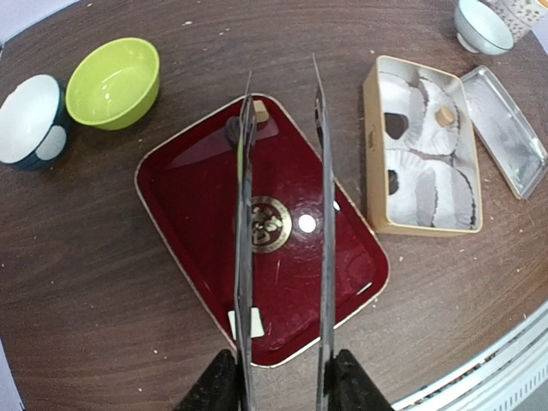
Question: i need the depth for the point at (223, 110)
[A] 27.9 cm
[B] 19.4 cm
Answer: A

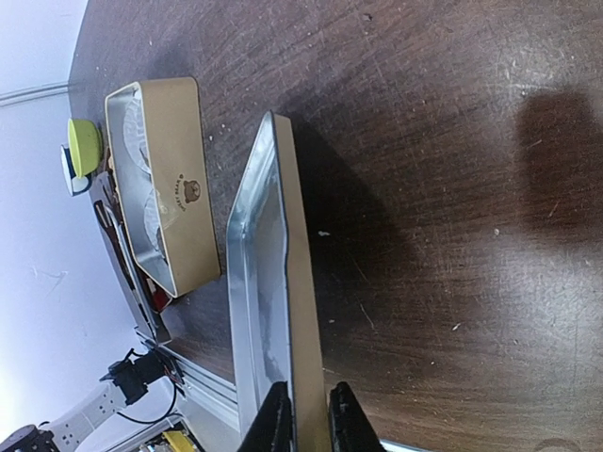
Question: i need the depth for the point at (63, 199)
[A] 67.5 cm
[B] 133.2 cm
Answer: A

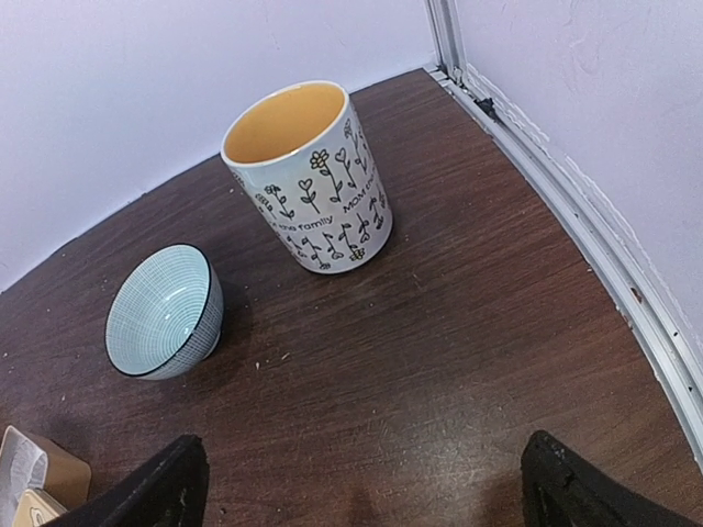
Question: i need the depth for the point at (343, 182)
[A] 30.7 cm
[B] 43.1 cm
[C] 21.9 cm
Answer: C

